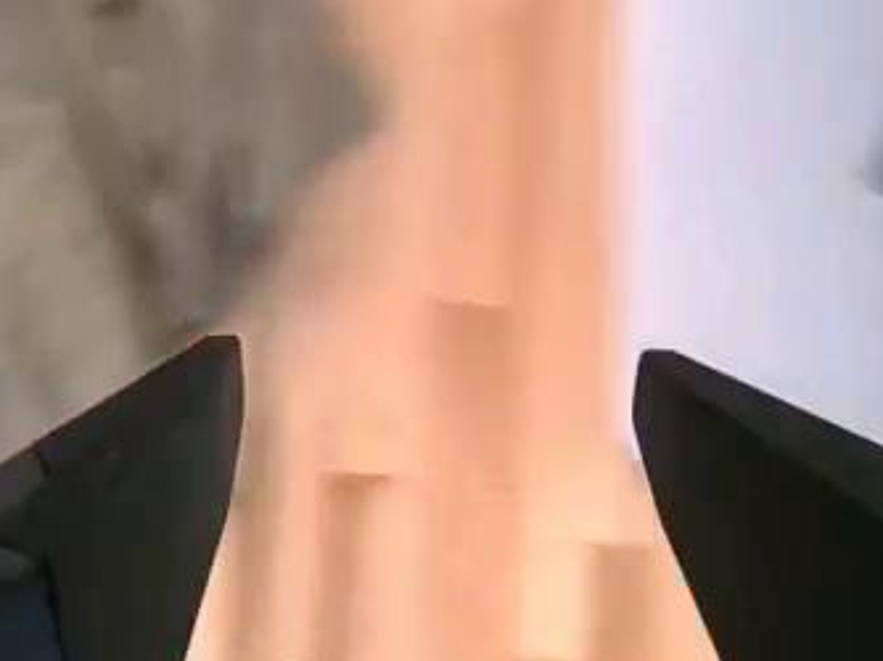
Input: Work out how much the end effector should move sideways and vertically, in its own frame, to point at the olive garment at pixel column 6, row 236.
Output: Left 14.8 centimeters; down 5.3 centimeters.
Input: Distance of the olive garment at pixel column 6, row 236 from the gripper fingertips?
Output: About 27.2 centimeters.
